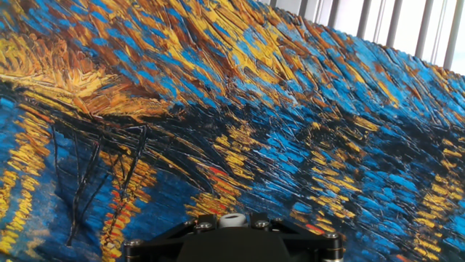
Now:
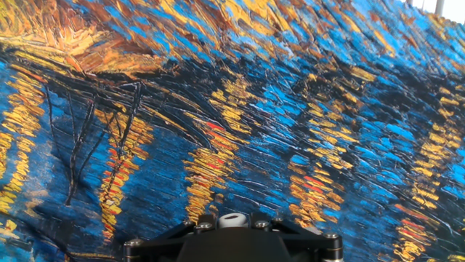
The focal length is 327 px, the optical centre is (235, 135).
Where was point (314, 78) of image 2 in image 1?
[318, 127]
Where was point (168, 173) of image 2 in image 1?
[169, 217]
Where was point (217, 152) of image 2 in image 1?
[219, 197]
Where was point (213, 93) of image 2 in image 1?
[217, 138]
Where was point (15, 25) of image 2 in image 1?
[26, 65]
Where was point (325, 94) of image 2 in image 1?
[329, 143]
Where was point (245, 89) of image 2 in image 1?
[249, 136]
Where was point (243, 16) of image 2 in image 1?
[249, 64]
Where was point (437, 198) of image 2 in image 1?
[439, 249]
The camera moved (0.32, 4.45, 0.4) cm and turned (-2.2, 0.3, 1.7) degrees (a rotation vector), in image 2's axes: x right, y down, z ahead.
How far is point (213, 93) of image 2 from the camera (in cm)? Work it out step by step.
Match in image 1: (217, 138)
Lens distortion: small
With the camera's turn undone = (217, 138) rotated by (2.2, -0.3, -1.7) degrees = (215, 126)
Parallax in y = 126 - 93 = 33 px
Pixels from centre = 126 - 135 = -9 px
Depth = (focal length * move down - pixels from centre * move ahead) / parallax = (327 * 4.45 - (-9) * 0.4) / 33 = (1455.15 - (-3.6)) / 33 = 1458.75 / 33 = 44.2 cm
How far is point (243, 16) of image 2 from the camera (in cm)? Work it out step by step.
Match in image 1: (249, 64)
Lens distortion: small
With the camera's turn undone = (249, 64) rotated by (2.2, -0.3, -1.7) degrees = (245, 50)
Parallax in y = 50 - 16 = 34 px
Pixels from centre = 50 - 135 = -85 px
Depth = (focal length * move down - pixels from centre * move ahead) / parallax = (327 * 4.45 - (-85) * 0.4) / 34 = (1455.15 - (-34)) / 34 = 1489.15 / 34 = 43.8 cm
